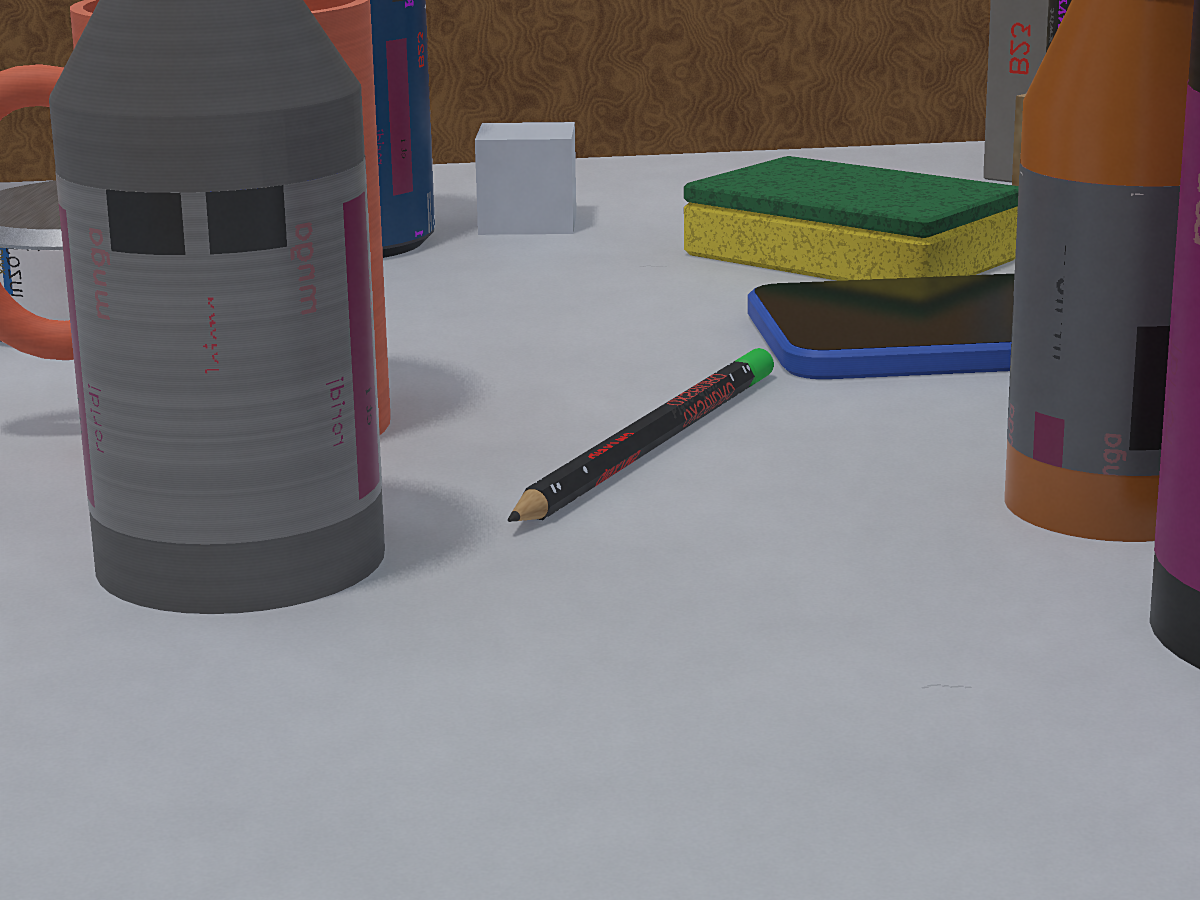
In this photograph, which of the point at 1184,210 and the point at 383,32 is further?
the point at 383,32

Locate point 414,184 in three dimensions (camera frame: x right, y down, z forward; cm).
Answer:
(-6.2, -8.9, 71.4)

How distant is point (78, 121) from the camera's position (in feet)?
1.326

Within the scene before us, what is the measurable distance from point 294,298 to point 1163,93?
0.584 feet

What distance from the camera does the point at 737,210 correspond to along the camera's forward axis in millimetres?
695

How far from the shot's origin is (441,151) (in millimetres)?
1145

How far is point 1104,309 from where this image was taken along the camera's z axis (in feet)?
1.454

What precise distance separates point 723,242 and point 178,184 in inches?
12.71

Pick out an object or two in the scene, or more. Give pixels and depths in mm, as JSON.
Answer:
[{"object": "pencil", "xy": [640, 437], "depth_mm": 511}, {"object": "block", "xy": [526, 178], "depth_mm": 740}]

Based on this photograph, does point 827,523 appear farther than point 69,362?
No

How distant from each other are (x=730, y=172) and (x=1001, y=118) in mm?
144

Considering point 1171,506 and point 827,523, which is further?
point 827,523

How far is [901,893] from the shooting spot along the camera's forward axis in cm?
32.2

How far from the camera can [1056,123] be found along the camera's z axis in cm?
43.9

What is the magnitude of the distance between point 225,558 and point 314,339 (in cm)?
4.7

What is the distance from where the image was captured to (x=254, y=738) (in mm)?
375

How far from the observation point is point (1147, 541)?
0.458 m

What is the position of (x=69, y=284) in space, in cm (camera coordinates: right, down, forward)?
(-10.5, -3.3, 42.4)
